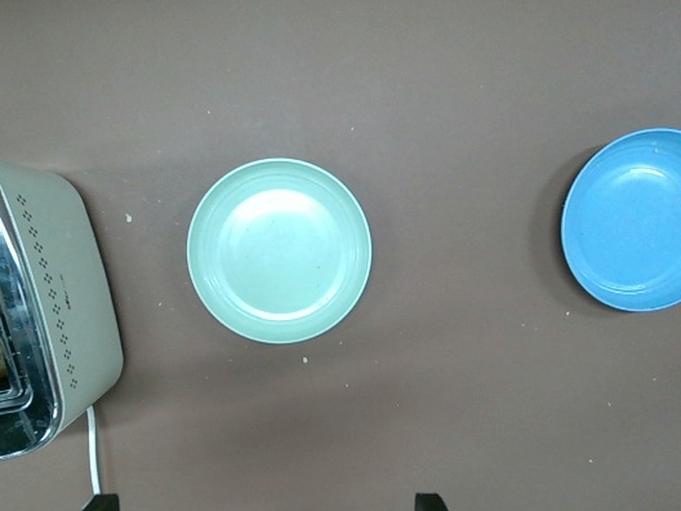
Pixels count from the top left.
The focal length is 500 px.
(1) Do you know how wide the mint-green plate at x=277, y=235 is?
Solution: 19.8 cm
(2) Which one is closer to the lens, the toaster at x=19, y=220 or the blue plate at x=636, y=212, in this image?
Solution: The toaster is closer.
